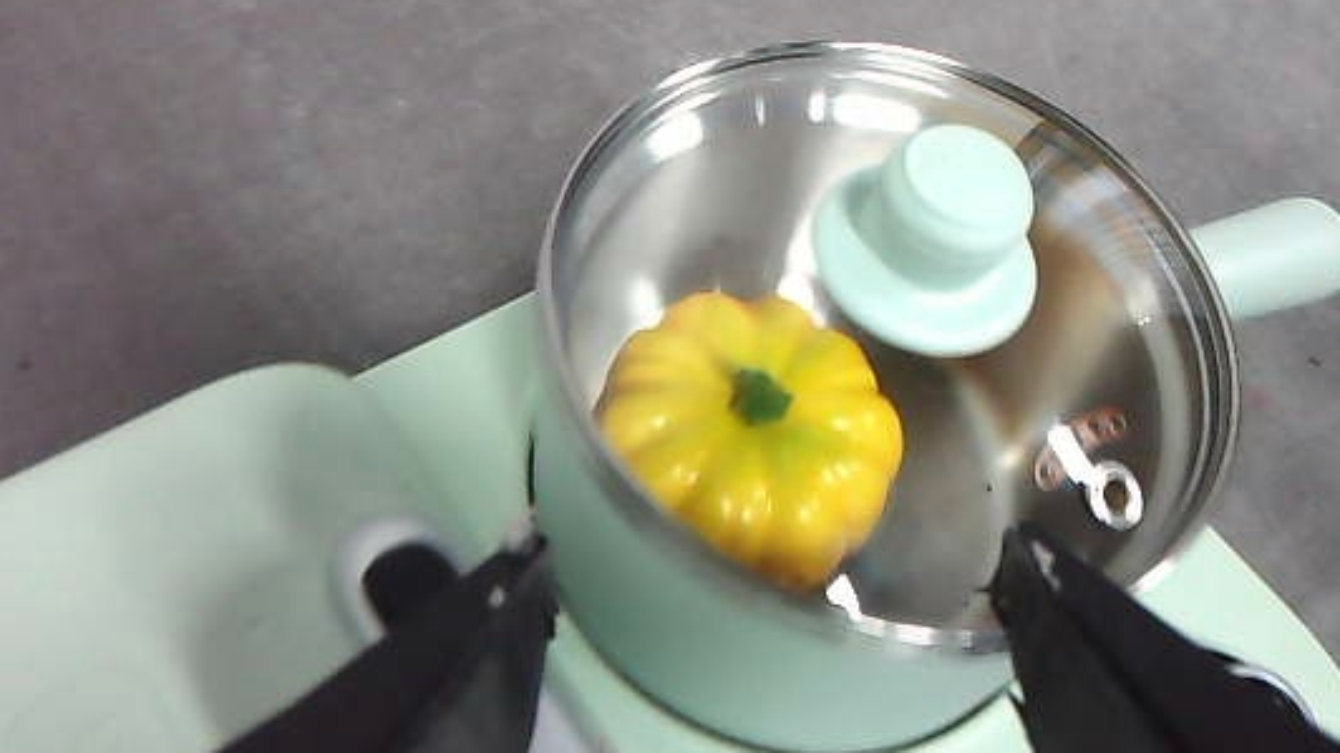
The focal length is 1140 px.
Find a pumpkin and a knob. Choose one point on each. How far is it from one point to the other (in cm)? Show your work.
Pumpkin: at (754, 436), depth: about 27.6 cm
Knob: at (930, 237), depth: about 22.4 cm
Gap across the image: about 5.8 cm
Depth gap = 27.6 - 22.4 = 5.2 cm
Distance = sqrt(gap across the image^2 + depth gap^2) = sqrt(5.8^2 + 5.2^2) = 7.8 cm
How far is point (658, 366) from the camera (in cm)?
27.9
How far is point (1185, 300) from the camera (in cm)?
27.7
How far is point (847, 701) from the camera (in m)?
0.24
